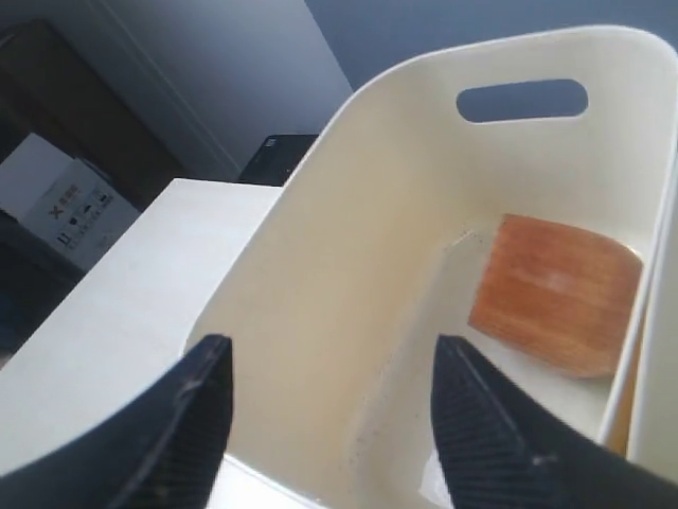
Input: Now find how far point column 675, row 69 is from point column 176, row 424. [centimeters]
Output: Just about 23.0 cm.
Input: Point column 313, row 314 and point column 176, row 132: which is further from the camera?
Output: Point column 176, row 132, I'd say.
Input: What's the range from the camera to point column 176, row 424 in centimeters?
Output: I'd estimate 8.1 cm.
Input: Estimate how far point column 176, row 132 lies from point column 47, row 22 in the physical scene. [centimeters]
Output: They're about 43.4 cm apart.
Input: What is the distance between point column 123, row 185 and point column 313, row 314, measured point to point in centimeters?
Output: Roughly 138.3 cm in a straight line.
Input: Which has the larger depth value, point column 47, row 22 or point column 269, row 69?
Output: It's point column 47, row 22.
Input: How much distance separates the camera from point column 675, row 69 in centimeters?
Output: I'd say 21.3 cm.
